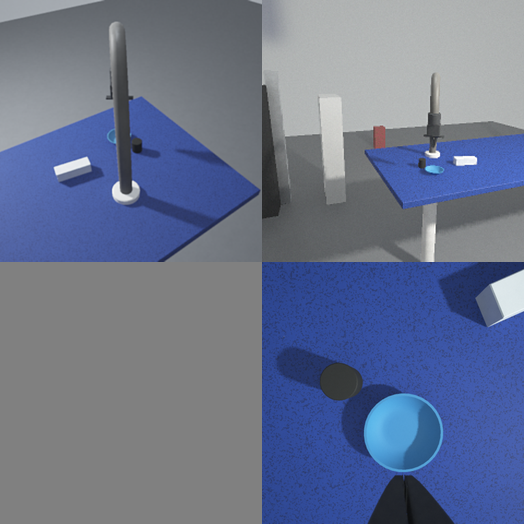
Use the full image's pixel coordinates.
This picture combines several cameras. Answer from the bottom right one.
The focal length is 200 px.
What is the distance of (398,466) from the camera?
0.251 meters

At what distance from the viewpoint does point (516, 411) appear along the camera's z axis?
0.889 ft

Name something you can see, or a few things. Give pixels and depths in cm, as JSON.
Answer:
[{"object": "bowl", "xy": [403, 433], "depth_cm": 26.4}, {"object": "cylinder", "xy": [340, 382], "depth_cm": 21.5}]

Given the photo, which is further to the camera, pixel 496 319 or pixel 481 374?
pixel 481 374

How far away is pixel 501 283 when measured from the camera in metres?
0.225

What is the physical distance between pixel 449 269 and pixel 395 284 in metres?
0.072

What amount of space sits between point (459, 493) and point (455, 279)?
0.917 ft

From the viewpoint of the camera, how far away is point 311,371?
0.261m

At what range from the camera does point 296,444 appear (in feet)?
0.867

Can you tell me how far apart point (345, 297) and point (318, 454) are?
0.669 ft

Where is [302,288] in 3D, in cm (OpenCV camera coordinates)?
(-11.4, -13.1, 25.6)

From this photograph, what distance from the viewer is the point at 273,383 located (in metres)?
0.260

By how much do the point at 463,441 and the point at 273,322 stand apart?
0.945 feet

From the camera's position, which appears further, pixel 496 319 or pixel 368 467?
pixel 368 467

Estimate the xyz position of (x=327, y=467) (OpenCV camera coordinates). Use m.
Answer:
(-0.085, 0.098, 0.267)

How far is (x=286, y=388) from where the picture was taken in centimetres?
26.1

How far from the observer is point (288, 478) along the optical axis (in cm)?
26.6
